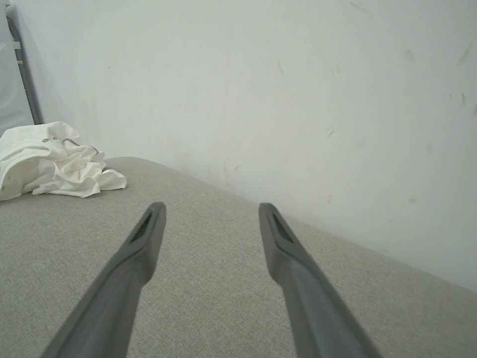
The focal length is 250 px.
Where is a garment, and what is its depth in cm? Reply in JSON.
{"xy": [43, 161], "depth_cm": 39.6}
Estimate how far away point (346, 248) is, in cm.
34.1
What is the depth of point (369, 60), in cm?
36.5
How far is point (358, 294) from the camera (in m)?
0.256
